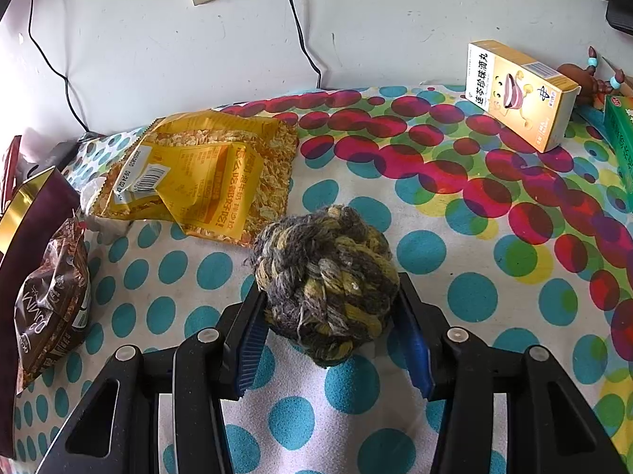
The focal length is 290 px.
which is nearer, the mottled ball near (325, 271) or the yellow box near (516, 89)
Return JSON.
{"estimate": "mottled ball"}

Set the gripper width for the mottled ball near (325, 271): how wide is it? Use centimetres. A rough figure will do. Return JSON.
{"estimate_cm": 4}

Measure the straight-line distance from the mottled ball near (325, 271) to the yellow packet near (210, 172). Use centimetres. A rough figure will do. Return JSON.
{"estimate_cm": 11}

